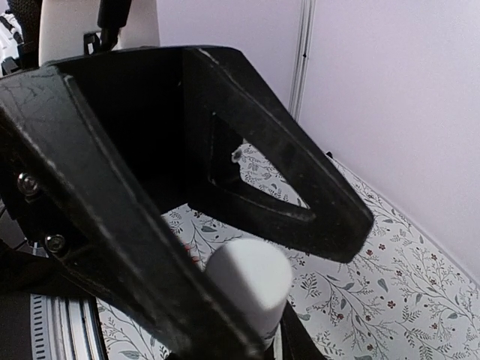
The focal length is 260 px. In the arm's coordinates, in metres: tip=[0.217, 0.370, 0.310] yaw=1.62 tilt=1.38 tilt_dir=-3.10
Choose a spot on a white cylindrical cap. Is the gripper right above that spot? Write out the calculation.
White cylindrical cap: at (249, 269)
Going straight down, the gripper lands: below the image
Error right in the image ≈ -0.002 m
Error up in the image ≈ -0.022 m (as if seen from straight overhead; perspective puts the point's pixel above the landing spot)
Image right, in the arm's axes = (cos(yaw), sin(yaw)) = (cos(1.62), sin(1.62)) = (-0.049, 0.999)
Image up, in the arm's axes = (-sin(yaw), cos(yaw)) = (-0.999, -0.049)
Move = error right × image right + error up × image up = -0.002 × (-0.049, 0.999) + (-0.022) × (-0.999, -0.049) = (0.022, -0.001) m
New position = tip + move = (0.217, 0.370) + (0.022, -0.001) = (0.239, 0.369) m
Distance to move = √(0.022² + (-0.001)²) = 0.022 m
Lined up (within 0.02 m)? 0.022 ≥ 0.02, so no
